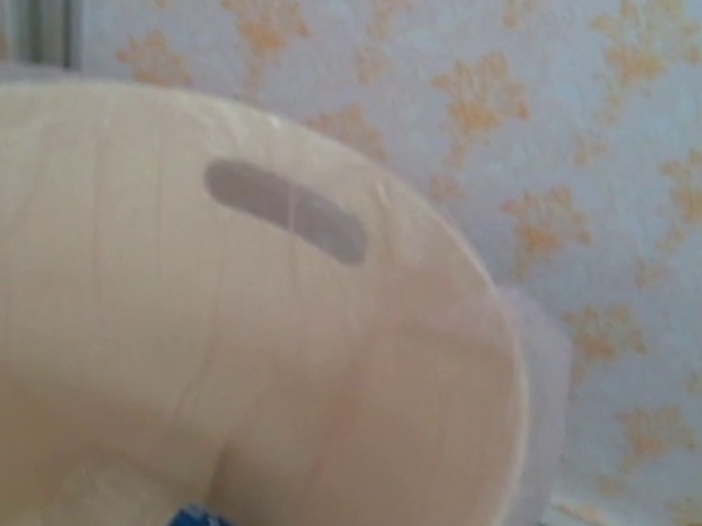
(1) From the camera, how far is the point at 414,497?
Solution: Around 308 millimetres.
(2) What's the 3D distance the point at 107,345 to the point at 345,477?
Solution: Around 149 millimetres.
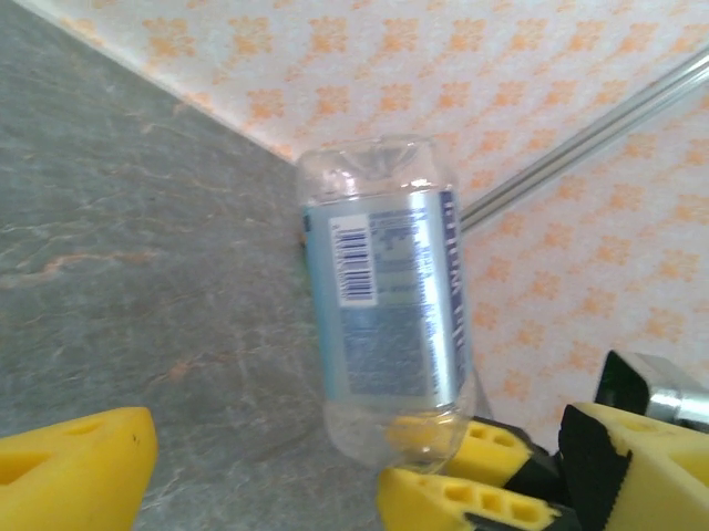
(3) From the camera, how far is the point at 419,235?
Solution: Around 148 millimetres.
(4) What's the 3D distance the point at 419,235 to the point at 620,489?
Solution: Around 93 millimetres.
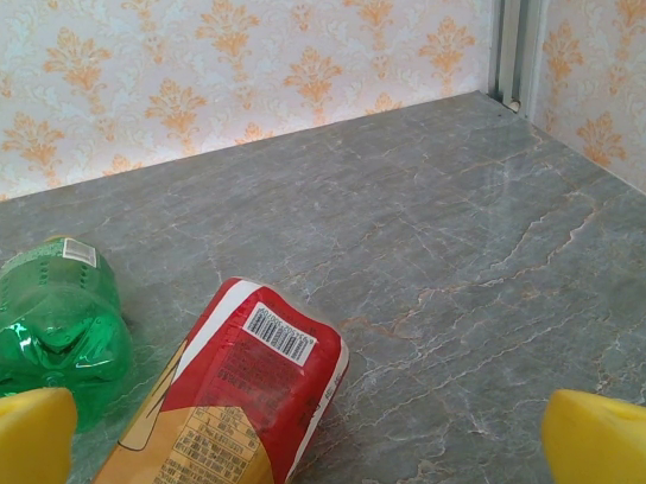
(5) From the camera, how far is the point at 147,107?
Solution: Around 452 millimetres.
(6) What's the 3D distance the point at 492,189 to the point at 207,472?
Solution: Around 265 millimetres.
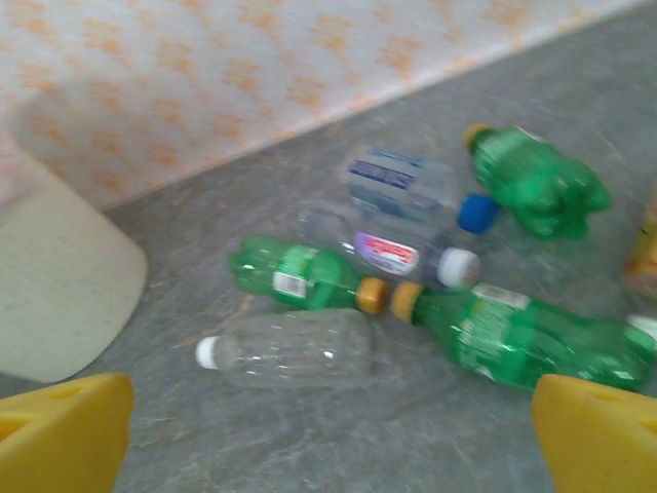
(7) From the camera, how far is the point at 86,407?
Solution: Around 77 millimetres.
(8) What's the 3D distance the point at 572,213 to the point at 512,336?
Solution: Around 108 millimetres.
